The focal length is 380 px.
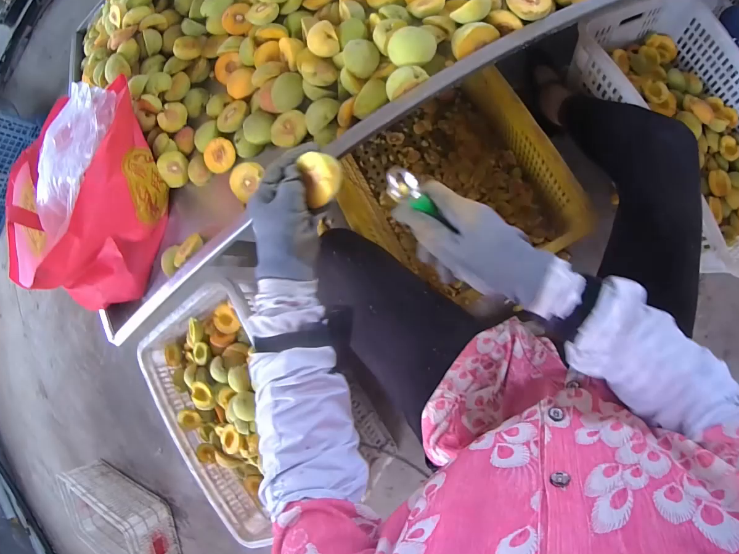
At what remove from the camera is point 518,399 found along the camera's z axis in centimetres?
39.1

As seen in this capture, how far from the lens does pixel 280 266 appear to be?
0.362 metres

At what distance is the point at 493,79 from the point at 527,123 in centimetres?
9.7

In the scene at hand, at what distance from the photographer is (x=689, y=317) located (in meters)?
0.383

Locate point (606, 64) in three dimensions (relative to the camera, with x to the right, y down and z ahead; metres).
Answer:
(0.395, -0.369, 0.482)

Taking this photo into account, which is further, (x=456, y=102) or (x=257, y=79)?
(x=456, y=102)

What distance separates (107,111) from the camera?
1.434 ft

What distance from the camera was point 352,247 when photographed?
521 millimetres

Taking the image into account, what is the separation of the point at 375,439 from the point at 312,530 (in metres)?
0.601

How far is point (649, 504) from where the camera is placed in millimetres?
150

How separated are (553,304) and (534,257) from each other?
0.140 feet

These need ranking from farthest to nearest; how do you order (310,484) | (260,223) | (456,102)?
(456,102), (260,223), (310,484)

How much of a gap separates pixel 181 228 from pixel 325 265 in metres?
0.292

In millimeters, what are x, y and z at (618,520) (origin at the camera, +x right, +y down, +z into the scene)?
(142, 147, 153)

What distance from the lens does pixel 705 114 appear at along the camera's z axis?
1.549 feet

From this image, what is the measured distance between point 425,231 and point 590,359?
185 millimetres

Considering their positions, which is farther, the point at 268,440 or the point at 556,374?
the point at 556,374

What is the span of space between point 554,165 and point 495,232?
1.074ft

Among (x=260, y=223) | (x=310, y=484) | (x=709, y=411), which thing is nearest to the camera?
(x=709, y=411)

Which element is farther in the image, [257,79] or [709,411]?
[257,79]

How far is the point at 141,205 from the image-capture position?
0.478 metres

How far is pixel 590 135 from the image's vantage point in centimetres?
60.6

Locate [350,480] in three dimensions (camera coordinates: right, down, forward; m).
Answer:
(-0.023, 0.194, 0.328)
